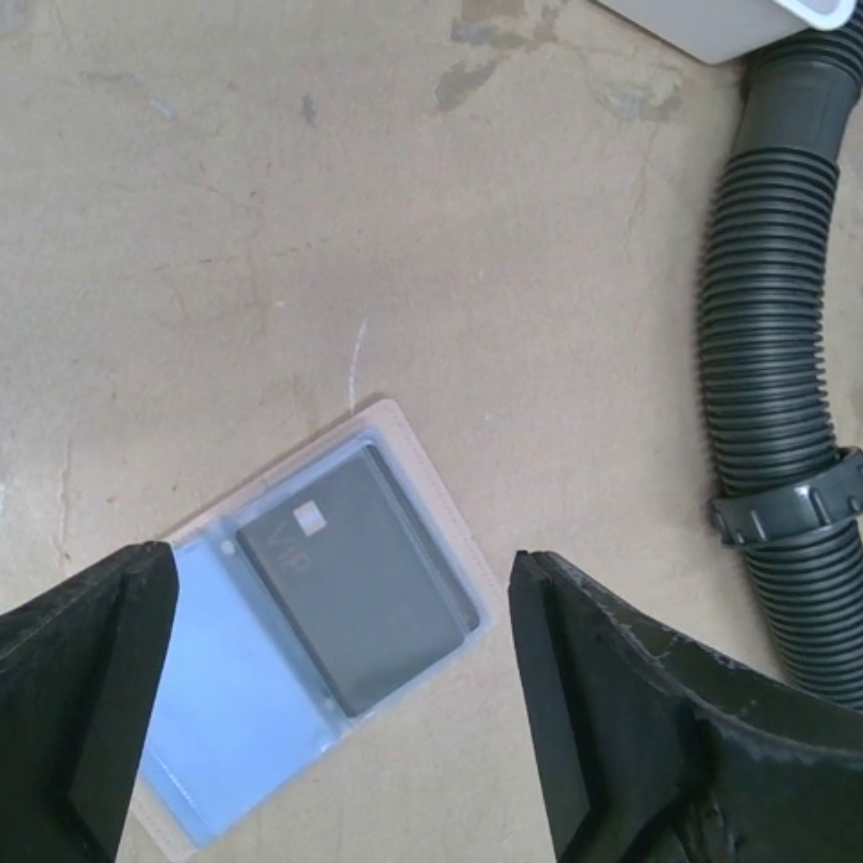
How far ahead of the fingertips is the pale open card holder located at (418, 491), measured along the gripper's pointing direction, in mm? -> About 107mm.
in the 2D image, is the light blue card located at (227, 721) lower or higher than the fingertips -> In the 2D image, the light blue card located at (227, 721) appears lower than the fingertips.
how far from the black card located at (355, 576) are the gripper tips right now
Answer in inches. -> I'd put it at 5.8in.
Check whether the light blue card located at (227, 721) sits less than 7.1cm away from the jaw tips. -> No.
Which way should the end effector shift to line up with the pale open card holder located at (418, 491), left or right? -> I'd say right.
